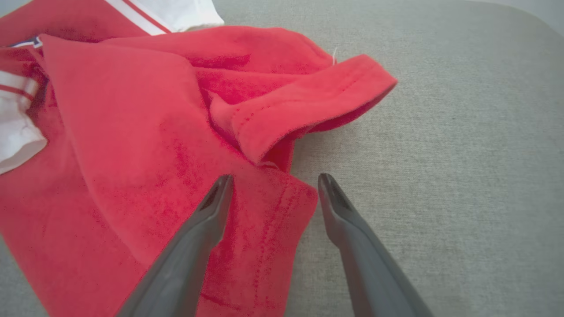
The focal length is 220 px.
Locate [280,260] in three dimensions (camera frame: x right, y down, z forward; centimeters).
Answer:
(-0.1, 4.2, 10.7)

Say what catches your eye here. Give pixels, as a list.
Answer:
- red hem (282, 207)

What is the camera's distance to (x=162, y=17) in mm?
178

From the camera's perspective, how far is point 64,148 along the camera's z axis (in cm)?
13.2

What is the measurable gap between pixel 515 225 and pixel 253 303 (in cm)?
15.5

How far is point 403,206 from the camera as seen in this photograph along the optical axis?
128 mm

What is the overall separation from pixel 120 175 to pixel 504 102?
0.273m

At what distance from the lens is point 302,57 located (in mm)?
133

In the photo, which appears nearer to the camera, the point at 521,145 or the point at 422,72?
the point at 521,145

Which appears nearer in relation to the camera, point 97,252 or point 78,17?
point 97,252

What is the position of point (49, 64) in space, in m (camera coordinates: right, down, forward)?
(-0.153, -0.073, 0.133)

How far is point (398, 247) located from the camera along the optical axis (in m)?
0.118

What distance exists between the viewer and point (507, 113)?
0.524 ft

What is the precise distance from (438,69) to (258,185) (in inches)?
7.56

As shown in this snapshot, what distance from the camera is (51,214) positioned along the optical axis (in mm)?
121

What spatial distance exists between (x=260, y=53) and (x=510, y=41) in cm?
27.3

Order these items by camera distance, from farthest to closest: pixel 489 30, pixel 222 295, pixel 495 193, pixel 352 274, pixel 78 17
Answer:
pixel 489 30
pixel 78 17
pixel 495 193
pixel 222 295
pixel 352 274

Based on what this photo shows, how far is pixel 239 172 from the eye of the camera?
0.109 metres
